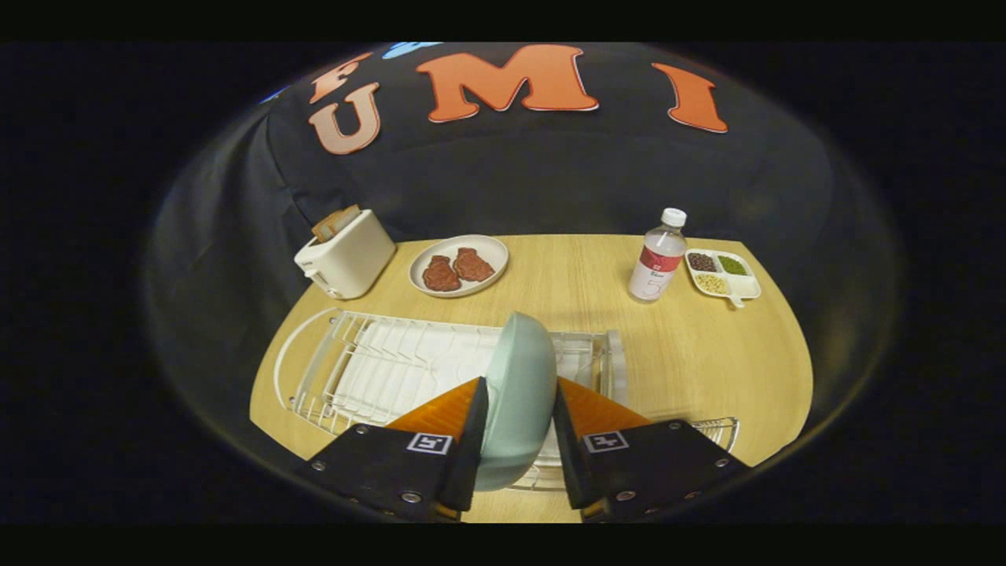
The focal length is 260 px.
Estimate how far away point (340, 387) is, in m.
0.328
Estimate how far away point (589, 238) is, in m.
0.494
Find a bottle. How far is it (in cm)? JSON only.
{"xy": [665, 244], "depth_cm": 28.3}
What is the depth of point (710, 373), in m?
0.280
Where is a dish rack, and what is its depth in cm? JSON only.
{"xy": [389, 360], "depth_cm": 35.6}
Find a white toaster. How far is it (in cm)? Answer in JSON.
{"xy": [343, 262], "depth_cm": 39.9}
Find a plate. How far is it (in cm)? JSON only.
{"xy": [490, 248], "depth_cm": 48.8}
